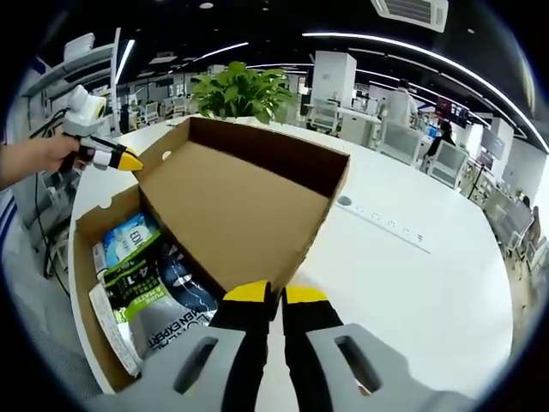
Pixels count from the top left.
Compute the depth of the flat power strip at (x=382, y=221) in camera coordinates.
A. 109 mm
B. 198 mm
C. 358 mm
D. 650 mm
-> C
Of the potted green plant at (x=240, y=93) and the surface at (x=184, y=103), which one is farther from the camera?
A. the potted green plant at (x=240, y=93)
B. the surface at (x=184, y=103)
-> B
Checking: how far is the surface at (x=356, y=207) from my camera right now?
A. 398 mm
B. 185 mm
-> A
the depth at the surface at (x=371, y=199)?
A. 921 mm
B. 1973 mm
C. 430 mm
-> C
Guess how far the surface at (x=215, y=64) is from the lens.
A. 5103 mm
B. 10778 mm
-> A
